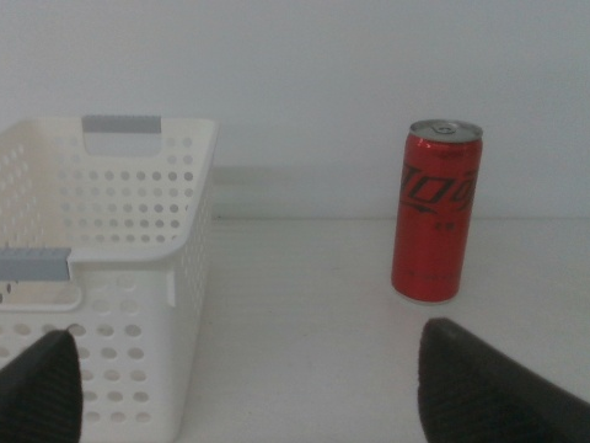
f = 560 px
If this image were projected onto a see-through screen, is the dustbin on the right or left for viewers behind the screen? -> right
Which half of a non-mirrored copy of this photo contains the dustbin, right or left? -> left
